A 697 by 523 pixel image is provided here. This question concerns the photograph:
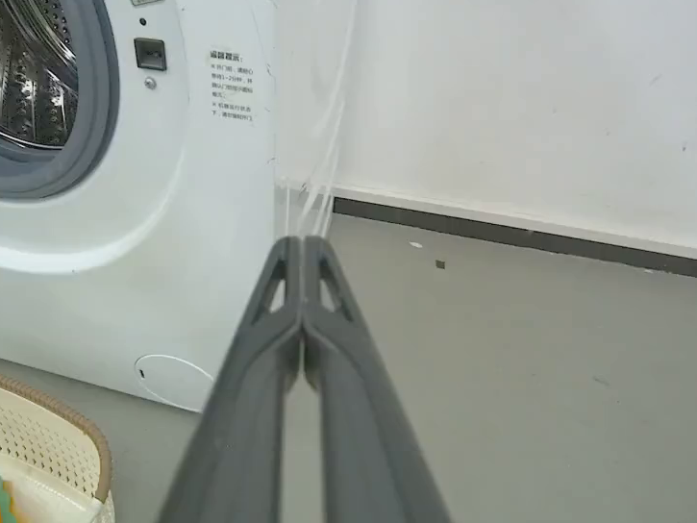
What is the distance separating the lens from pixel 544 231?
95.1cm

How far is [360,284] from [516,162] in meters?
0.357

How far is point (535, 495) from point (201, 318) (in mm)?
468

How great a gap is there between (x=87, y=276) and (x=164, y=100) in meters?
0.224

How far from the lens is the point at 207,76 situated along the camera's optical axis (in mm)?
306

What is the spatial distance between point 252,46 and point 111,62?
0.414 feet

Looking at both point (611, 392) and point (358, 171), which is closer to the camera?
point (611, 392)

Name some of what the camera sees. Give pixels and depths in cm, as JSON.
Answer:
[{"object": "basket", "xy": [8, 434], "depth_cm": 52.2}]

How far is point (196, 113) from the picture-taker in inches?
12.78

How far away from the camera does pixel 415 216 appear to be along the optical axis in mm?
975

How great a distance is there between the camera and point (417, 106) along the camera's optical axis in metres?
0.833

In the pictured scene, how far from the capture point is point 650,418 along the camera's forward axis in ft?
2.402

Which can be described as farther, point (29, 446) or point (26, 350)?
point (26, 350)

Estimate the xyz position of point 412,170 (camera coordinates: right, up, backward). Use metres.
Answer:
(0.121, 0.175, -0.916)

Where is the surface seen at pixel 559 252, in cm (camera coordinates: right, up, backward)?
(41.1, 2.0, -98.1)

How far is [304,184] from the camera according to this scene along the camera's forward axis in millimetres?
513

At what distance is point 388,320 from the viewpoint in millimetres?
812

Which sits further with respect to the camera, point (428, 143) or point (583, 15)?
point (428, 143)
